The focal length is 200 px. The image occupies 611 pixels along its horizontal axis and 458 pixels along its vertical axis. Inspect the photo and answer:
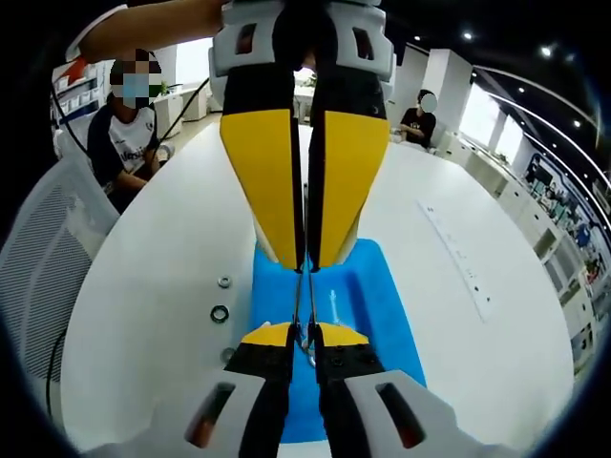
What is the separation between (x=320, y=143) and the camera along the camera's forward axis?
0.180 ft

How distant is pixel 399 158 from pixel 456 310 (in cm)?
53.1

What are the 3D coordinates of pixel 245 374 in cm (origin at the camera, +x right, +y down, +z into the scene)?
(-2.2, 5.1, 5.8)

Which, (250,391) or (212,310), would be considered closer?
(250,391)

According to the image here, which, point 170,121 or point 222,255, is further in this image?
point 170,121

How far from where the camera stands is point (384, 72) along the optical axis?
5.3cm

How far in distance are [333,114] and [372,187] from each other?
0.372m

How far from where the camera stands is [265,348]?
0.250 ft

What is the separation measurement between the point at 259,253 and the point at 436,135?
2508 mm

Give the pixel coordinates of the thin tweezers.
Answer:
[305, 291]

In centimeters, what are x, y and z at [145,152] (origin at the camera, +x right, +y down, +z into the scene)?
(-69.2, -34.6, 60.4)

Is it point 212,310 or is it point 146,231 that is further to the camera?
point 146,231

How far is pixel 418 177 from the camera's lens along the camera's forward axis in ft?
1.629

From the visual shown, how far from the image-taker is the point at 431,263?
264mm

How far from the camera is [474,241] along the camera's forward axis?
325 mm

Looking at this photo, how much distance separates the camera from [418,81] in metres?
2.898

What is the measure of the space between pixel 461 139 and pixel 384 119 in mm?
3792

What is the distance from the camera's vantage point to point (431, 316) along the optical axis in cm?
19.9
